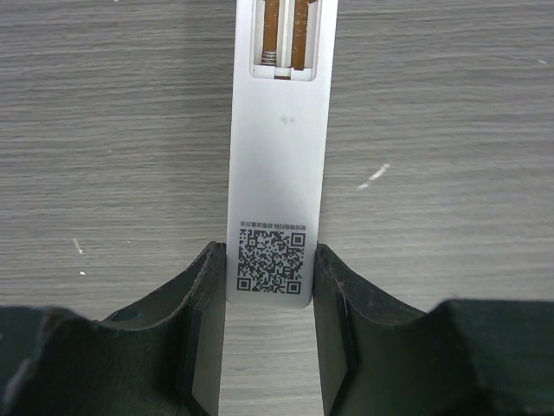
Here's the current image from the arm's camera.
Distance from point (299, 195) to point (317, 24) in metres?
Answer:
~0.060 m
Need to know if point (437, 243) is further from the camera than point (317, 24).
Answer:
yes
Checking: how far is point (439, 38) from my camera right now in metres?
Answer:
~0.188 m
